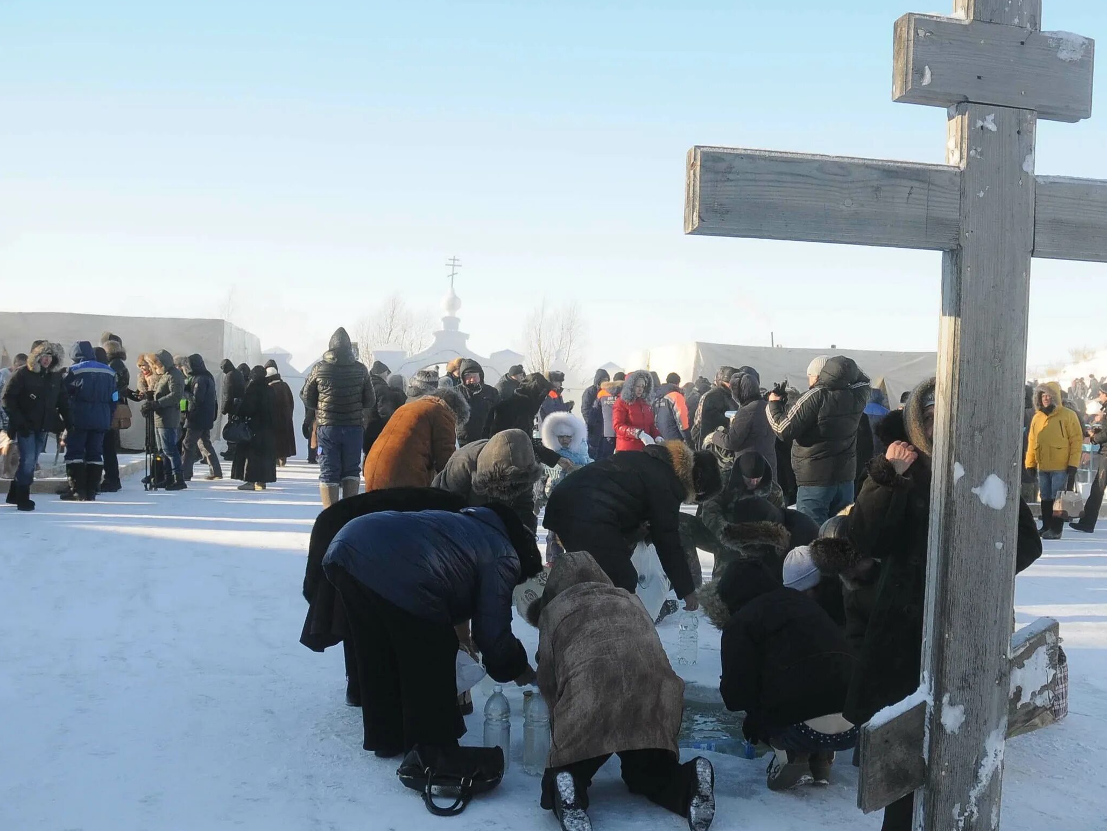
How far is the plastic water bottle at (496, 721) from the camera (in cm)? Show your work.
Opposite edges: (497, 683), (510, 759)
True size ≈ 32.2 cm
Apparent size = sqrt((510 - 497)^2 + (759 - 683)^2) = 77 px
Focal length ≈ 1120 px
Depth = focal length * true size / apparent size = 1120 * 32.2 / 77 = 468.4 cm
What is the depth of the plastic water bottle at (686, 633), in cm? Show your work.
Opposite edges: (688, 610), (687, 664)
True size ≈ 30.4 cm
Apparent size = sqrt((688 - 687)^2 + (664 - 610)^2) = 54 px
Depth = focal length * true size / apparent size = 1120 * 30.4 / 54 = 630.5 cm
